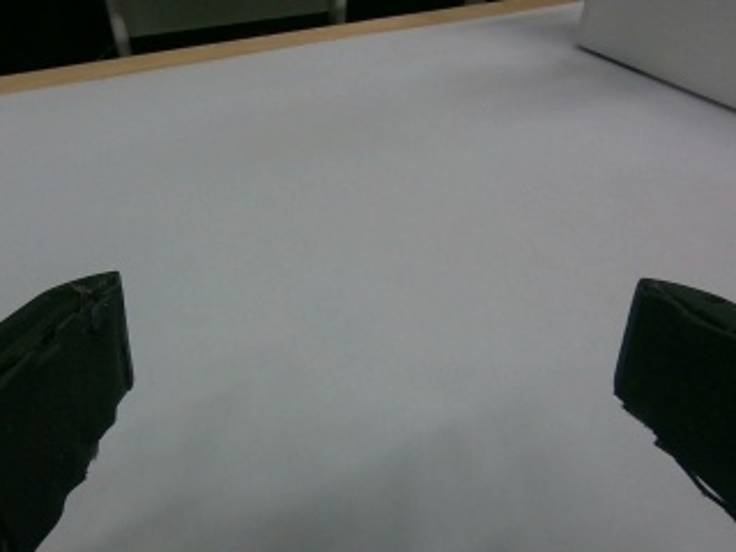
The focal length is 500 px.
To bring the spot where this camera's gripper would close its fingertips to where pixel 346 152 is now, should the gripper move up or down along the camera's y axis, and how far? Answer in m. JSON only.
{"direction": "up", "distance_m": 0.081}

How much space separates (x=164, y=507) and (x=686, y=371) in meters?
0.134

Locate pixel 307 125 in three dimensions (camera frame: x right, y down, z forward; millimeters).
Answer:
(-40, -97, 320)

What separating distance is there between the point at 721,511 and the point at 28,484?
0.596 ft

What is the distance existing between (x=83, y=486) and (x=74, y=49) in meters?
1.688

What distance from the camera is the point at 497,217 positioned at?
259mm

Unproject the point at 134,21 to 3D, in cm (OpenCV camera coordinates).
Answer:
(-72.3, -78.8, 148.4)

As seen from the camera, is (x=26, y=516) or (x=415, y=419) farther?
(x=415, y=419)

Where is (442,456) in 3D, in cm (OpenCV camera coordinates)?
(2.3, 5.7, 16.0)

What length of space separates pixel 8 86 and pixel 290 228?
308 mm

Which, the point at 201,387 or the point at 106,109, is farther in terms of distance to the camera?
the point at 106,109

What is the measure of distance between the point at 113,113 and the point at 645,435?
0.337 meters

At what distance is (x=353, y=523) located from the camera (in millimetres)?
142

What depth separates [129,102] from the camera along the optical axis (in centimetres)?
33.1

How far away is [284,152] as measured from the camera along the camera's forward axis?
0.292 meters

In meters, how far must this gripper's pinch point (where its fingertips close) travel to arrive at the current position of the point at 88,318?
0.059

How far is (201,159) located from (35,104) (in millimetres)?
145

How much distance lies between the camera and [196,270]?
213mm

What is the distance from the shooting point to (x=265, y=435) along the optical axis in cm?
16.0

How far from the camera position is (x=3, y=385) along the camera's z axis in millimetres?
57

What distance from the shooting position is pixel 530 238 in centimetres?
24.8

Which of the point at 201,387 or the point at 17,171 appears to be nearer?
the point at 201,387

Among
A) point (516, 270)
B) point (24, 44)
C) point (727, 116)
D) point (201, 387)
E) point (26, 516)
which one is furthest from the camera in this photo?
point (24, 44)

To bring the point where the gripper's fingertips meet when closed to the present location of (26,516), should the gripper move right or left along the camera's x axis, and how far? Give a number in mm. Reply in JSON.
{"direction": "left", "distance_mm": 45}

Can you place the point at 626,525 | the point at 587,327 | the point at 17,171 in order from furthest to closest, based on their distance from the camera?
the point at 17,171 > the point at 587,327 > the point at 626,525

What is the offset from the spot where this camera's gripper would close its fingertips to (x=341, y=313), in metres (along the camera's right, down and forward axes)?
(-0.011, 0.008, 0.087)

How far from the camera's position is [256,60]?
0.398 meters
